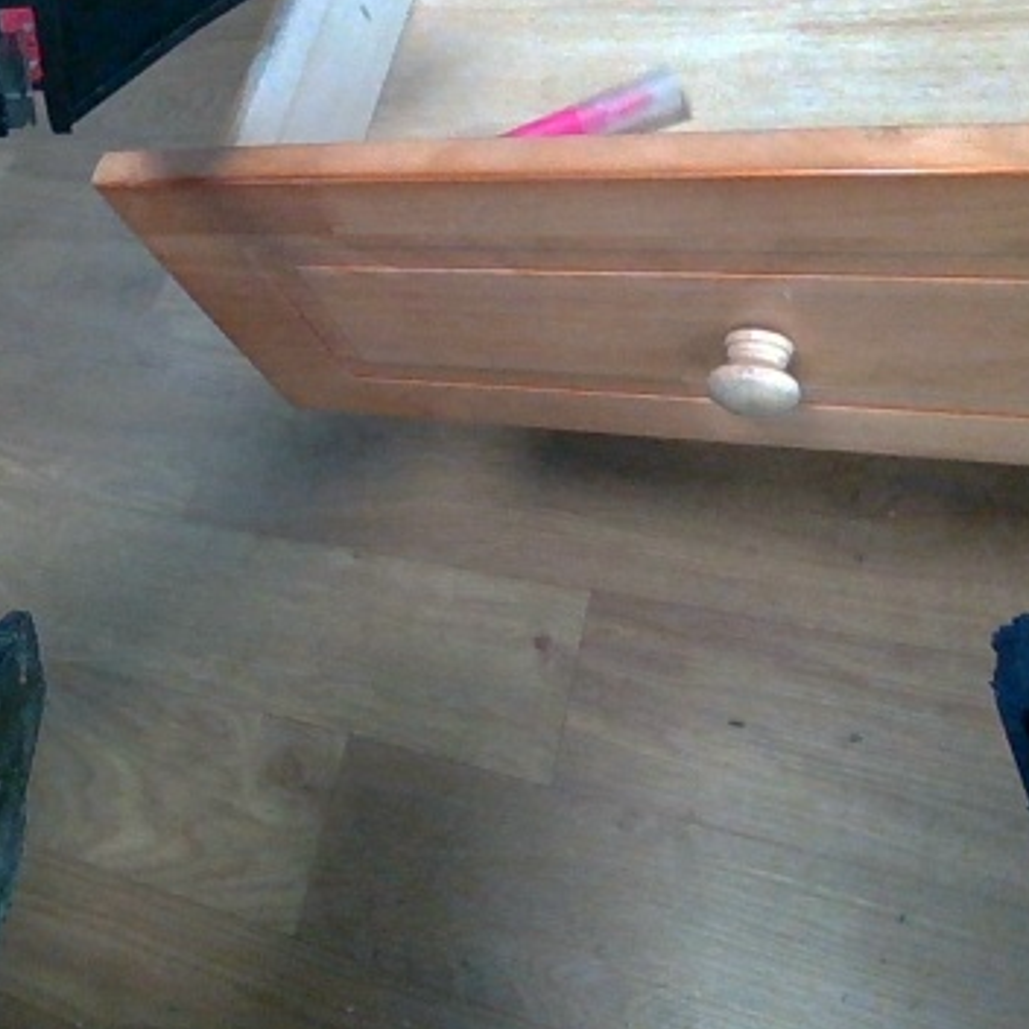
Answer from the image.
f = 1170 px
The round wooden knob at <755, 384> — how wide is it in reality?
0.8 inches
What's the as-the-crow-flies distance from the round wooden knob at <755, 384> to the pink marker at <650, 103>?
5.8 inches
